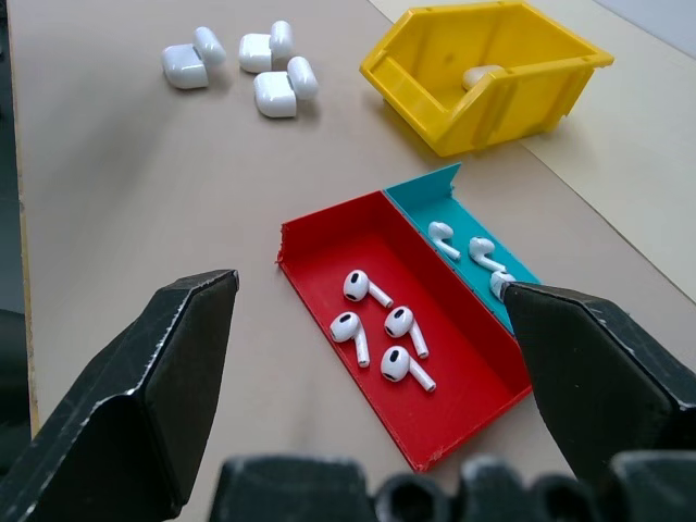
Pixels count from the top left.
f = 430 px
Query: From where this photo was taken, how far away is the point at (522, 137)? [centimetres] Return JSON.
Result: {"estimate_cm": 37.4}
Query: Which one is closer up, the point at (294, 208) or the point at (464, 343)? Return JSON.
Result: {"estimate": "point at (464, 343)"}
Query: Is the point at (444, 439) or the point at (181, 71) the nearer one? Return JSON.
Result: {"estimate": "point at (444, 439)"}
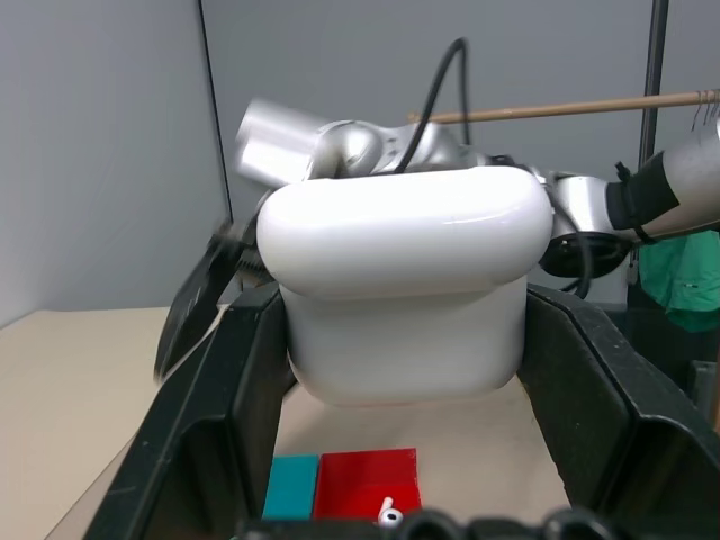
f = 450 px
Query: From where this photo was taken, how far away is the point at (246, 308)? [centimetres] Return JSON.
Result: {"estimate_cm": 8.4}
Query: Which one is closer up, the point at (584, 181) or the point at (521, 242)? Return JSON.
Result: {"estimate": "point at (521, 242)"}
Query: Is the point at (694, 212) or the point at (422, 226) the nearer one? Return JSON.
Result: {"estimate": "point at (422, 226)"}
